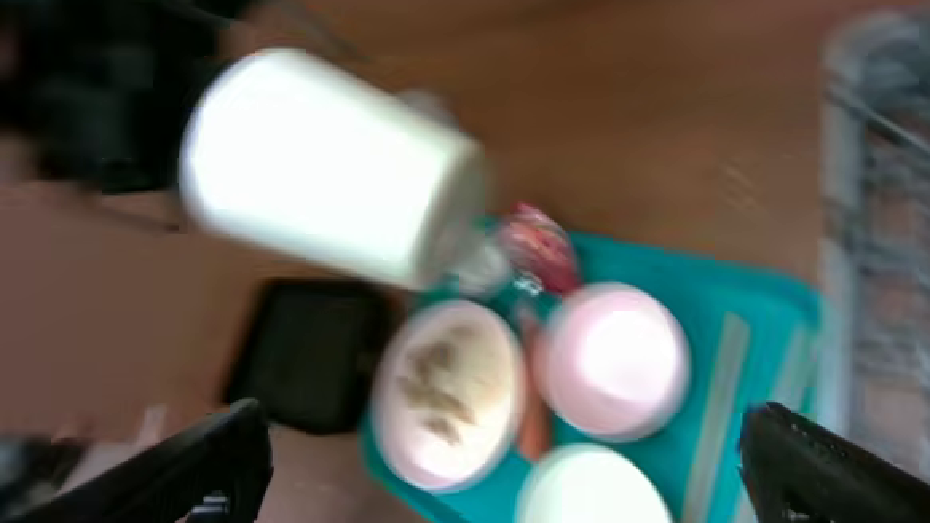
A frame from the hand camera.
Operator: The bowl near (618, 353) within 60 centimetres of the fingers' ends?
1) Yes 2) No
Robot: 1
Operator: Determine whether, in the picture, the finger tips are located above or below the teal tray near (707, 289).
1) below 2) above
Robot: 1
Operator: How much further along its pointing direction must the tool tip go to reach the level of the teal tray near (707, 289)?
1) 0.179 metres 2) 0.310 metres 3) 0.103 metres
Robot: 2
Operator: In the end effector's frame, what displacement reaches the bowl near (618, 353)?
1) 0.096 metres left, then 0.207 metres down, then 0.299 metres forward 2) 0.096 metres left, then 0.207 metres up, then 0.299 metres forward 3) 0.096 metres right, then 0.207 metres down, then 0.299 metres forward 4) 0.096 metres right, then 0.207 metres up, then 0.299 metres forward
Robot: 3
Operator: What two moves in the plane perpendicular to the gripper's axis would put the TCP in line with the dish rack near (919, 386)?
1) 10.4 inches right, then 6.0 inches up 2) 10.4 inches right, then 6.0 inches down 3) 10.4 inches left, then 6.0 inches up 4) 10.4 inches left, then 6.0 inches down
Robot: 2
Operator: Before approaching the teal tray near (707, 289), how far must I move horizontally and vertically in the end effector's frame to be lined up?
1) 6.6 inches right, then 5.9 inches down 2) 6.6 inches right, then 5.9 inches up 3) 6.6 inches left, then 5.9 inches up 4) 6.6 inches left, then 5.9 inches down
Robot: 1
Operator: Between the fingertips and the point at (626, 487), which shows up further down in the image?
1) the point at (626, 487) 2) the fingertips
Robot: 1
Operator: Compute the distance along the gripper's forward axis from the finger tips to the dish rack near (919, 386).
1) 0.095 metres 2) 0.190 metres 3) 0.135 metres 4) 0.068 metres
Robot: 2
